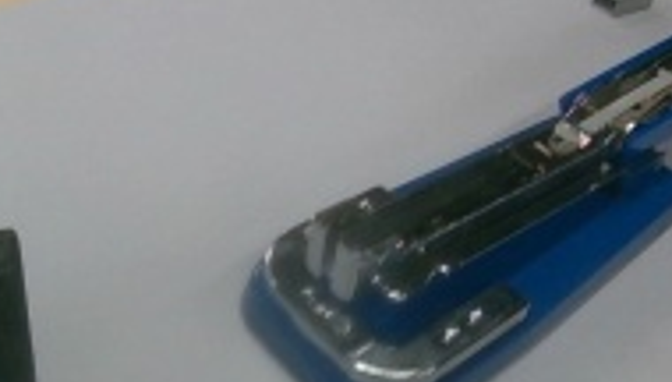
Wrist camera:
The blue stapler located at [504, 228] vs point [12, 90]: is the first one nearer the camera?
yes

In terms of distance to the camera, which is greater: point [666, 86] or point [221, 337]? Reply in plain English.
Ranking point [666, 86] and point [221, 337] by depth, the farther comes out as point [666, 86].

Next, the distance between the blue stapler located at [504, 228] and point [12, 90]. Reply in plain English.
Point [12, 90] lies at a distance from the blue stapler located at [504, 228] of about 0.17m.

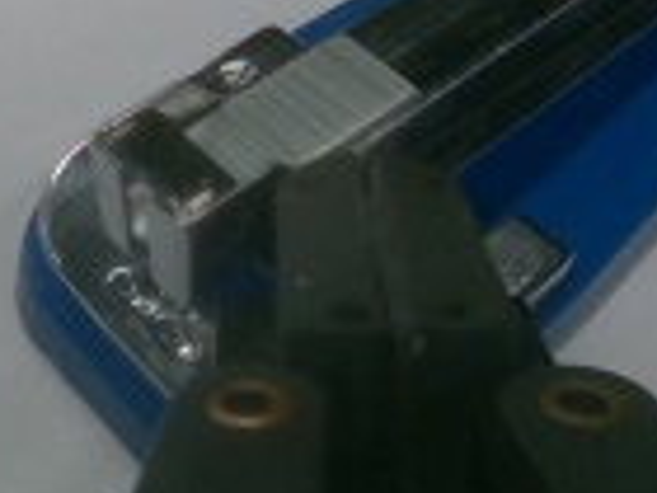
Point [199, 345] vs point [2, 274]: is the first one nearer the camera?
yes

In terms of distance to the camera, which is greater: point [612, 429] or point [7, 185]? Reply in plain English.
Ranking point [612, 429] and point [7, 185] by depth, the farther comes out as point [7, 185].

Next, the distance between point [612, 429] and the stapler located at [603, 58]. Reply in plain English.
The stapler located at [603, 58] lies at a distance from point [612, 429] of about 0.07m.

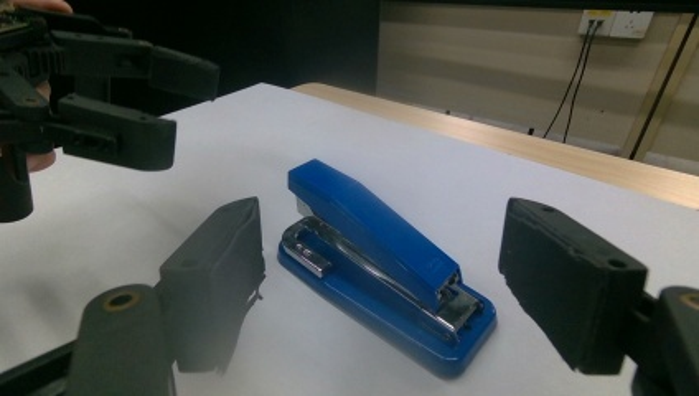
Point [63, 142] vs the stapler located at [379, 248]: is the first one nearer the camera?
yes

In terms of distance to the camera, which is greater: point [680, 23] or point [355, 108]? Reply in plain English.
Ranking point [680, 23] and point [355, 108] by depth, the farther comes out as point [680, 23].

Next, the distance between the stapler located at [379, 248] and point [63, 142]. Reply in plain English.
Point [63, 142] lies at a distance from the stapler located at [379, 248] of about 0.14m.

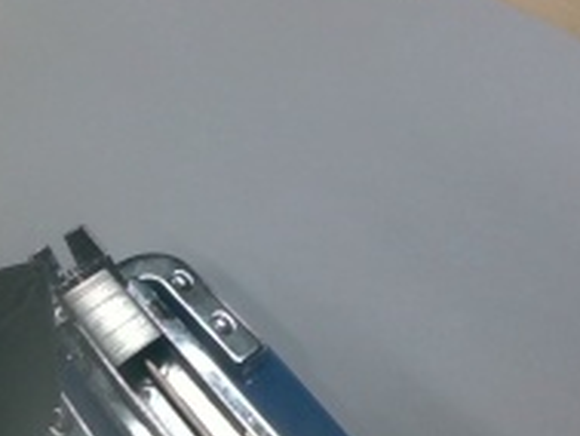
Point [216, 412] vs point [486, 336]: is the first one nearer the camera?
yes

In terms of distance to the camera, which is greater: point [575, 84] or point [507, 293]? Reply in plain English.
Ranking point [575, 84] and point [507, 293] by depth, the farther comes out as point [575, 84].

Next, the distance between point [575, 84] and point [452, 416]. Reply in plain English.
Point [452, 416] lies at a distance from point [575, 84] of about 0.14m.

